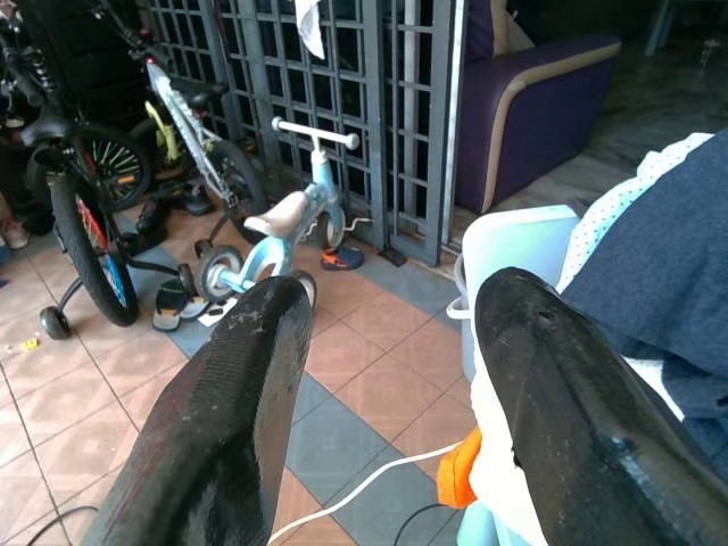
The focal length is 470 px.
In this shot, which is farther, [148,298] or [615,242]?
[148,298]

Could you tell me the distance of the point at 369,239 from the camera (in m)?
1.55

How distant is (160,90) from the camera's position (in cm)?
166.3

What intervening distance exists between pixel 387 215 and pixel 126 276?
80.3 cm

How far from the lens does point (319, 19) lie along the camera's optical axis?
1285mm

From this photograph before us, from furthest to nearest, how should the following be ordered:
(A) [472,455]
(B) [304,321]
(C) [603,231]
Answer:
(A) [472,455] > (C) [603,231] > (B) [304,321]

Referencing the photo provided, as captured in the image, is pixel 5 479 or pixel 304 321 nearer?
pixel 304 321

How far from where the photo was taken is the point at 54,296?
4.777 feet

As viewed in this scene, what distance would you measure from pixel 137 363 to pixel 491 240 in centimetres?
108.0

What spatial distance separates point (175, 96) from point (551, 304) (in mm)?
1779

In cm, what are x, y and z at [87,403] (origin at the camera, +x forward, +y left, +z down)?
(112.2, 69.4, 32.4)

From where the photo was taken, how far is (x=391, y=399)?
1081 mm

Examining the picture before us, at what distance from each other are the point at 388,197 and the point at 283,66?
0.56 metres

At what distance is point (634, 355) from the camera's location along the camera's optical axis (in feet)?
0.88

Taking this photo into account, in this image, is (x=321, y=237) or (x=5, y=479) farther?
(x=321, y=237)

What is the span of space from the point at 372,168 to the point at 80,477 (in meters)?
1.06

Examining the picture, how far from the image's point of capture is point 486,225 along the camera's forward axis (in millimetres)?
482

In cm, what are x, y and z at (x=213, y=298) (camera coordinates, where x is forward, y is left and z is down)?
(134.2, 45.5, 7.9)

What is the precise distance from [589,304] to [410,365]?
90.3 centimetres

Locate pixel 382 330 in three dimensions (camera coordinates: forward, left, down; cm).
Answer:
(125.4, -3.7, 16.0)

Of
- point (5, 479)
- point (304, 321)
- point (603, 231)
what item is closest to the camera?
point (304, 321)

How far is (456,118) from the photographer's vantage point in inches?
48.08

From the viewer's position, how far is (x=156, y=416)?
62 millimetres
